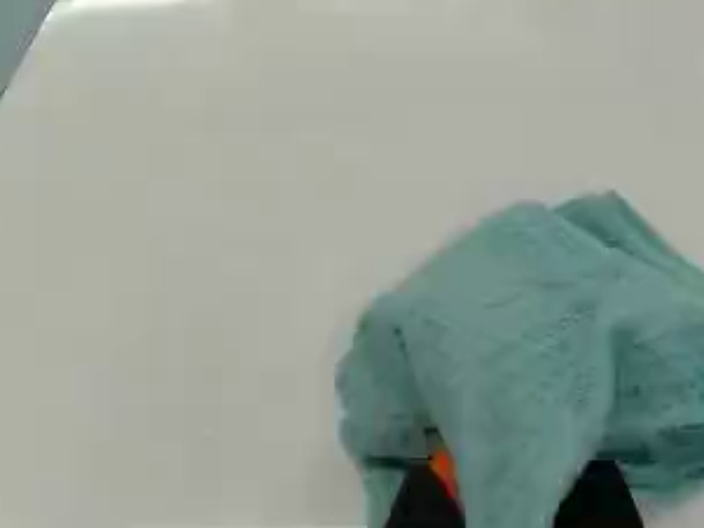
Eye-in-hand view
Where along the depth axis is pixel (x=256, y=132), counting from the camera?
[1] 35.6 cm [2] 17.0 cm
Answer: 1
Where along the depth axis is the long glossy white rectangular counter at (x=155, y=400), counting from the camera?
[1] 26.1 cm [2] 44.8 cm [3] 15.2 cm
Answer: 1
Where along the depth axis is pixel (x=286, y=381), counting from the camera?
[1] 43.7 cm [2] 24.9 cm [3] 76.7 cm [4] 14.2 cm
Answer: 2
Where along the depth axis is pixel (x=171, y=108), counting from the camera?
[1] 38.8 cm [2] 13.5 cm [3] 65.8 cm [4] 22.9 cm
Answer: 1
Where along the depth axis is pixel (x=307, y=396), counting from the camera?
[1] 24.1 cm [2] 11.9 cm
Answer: 1
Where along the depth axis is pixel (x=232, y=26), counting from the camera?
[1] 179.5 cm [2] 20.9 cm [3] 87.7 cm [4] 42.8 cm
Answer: 4
